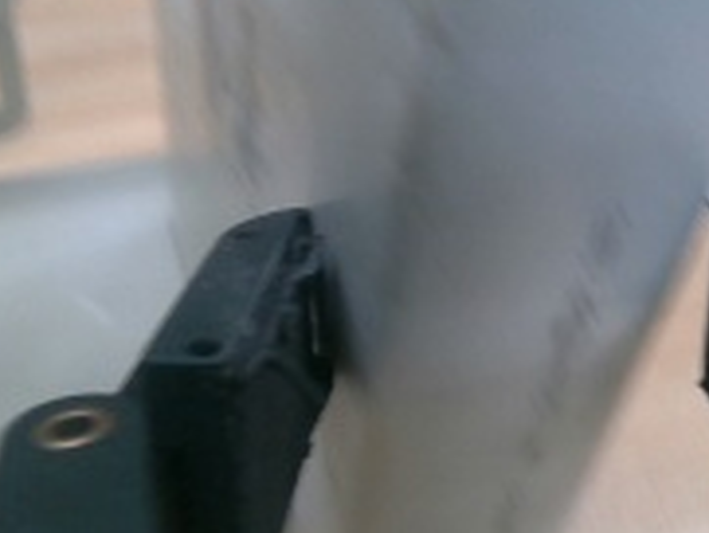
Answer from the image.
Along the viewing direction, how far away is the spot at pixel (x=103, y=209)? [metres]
About 0.251 m
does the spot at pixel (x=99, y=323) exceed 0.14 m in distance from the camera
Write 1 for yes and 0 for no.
1
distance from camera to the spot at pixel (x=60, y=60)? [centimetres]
About 31.4 cm
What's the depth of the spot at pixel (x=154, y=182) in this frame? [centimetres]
About 26.2 cm
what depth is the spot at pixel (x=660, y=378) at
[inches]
About 8.7 in
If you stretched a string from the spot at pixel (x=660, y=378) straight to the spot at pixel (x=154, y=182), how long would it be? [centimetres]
About 15.7 cm
